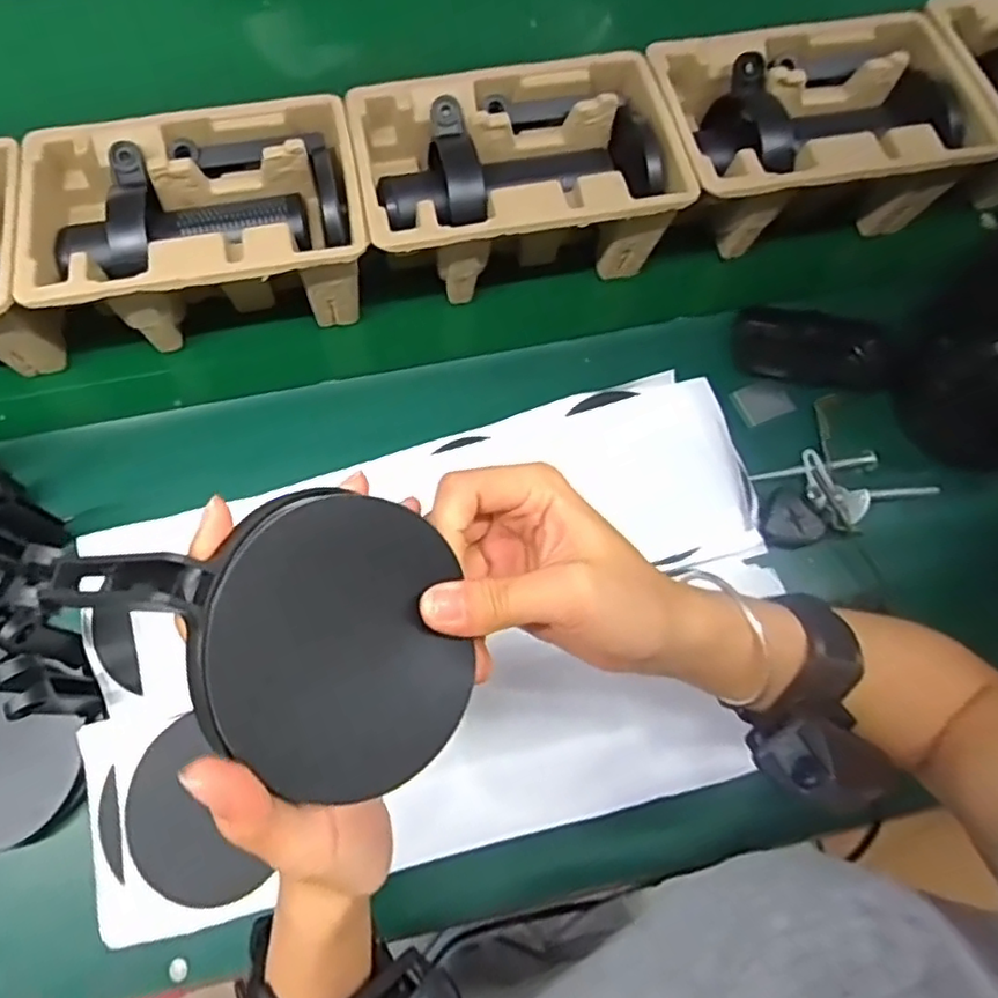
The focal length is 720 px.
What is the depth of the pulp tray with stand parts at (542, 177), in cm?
54.3
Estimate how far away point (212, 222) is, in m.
0.480
